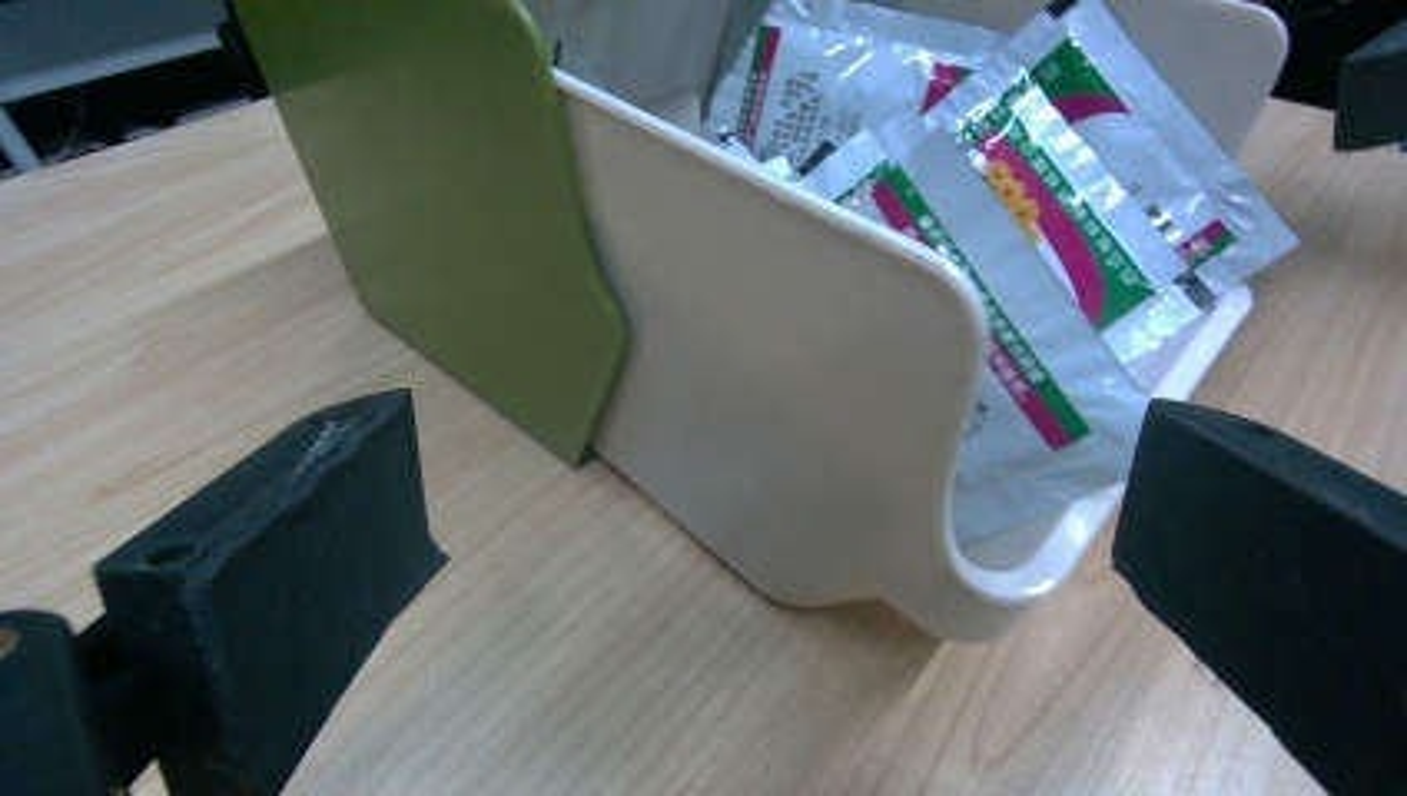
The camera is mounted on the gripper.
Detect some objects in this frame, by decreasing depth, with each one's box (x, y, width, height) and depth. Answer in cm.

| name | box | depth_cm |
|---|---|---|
| green plastic panel | [236, 0, 391, 464] | 16.0 |
| white plastic bin | [528, 0, 760, 640] | 12.4 |

